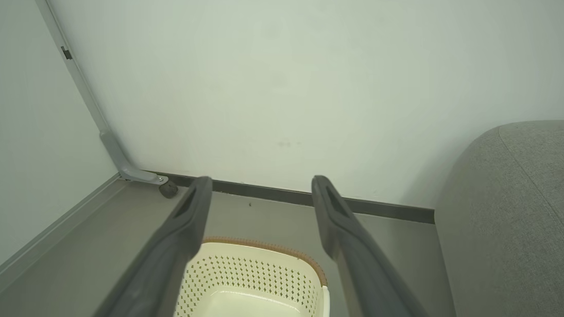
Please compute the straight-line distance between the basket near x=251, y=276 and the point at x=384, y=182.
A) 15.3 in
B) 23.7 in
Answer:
A
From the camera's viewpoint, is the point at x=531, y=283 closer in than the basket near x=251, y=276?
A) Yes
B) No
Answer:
A
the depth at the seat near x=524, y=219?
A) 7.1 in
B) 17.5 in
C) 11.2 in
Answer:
C
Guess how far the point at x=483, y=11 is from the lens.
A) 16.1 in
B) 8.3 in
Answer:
A
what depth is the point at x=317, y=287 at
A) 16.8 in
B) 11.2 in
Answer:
A
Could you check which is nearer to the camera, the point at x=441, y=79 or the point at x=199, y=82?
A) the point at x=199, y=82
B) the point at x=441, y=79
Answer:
B
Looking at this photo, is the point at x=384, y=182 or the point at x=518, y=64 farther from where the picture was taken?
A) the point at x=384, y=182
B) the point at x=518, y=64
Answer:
A
